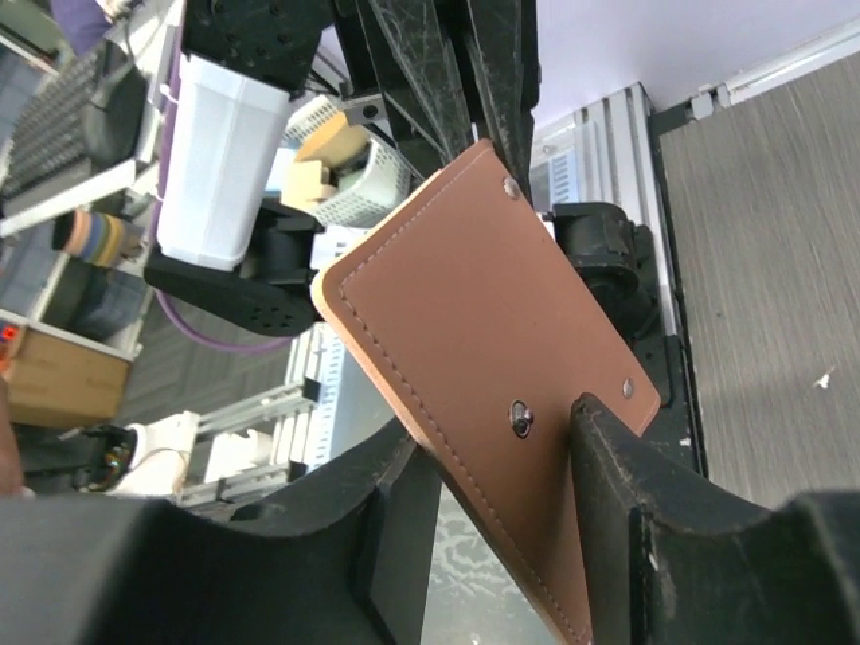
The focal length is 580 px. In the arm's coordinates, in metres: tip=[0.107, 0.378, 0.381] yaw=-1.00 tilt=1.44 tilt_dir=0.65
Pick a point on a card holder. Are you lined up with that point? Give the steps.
Card holder: at (479, 309)
Going straight down, the gripper lands at: (777, 576)
Offset right in the picture ≈ 0.011 m (measured parallel to the ground, though from here the point appears left of the landing spot)
Offset up in the picture ≈ 0.008 m
Picture right, in the arm's axes = (cos(yaw), sin(yaw)) = (cos(-1.00), sin(-1.00)) = (0.540, -0.841)
Picture up, in the arm's axes = (-sin(yaw), cos(yaw)) = (0.841, 0.540)
Move = offset right × picture right + offset up × picture up = 0.011 × (0.540, -0.841) + 0.008 × (0.841, 0.540) = (0.013, -0.005) m
Goal = tip + move = (0.107, 0.378) + (0.013, -0.005) = (0.120, 0.373) m
Distance to move = √(0.013² + (-0.005)²) = 0.014 m
Lined up (within 0.02 m)? 0.014 < 0.02, so yes
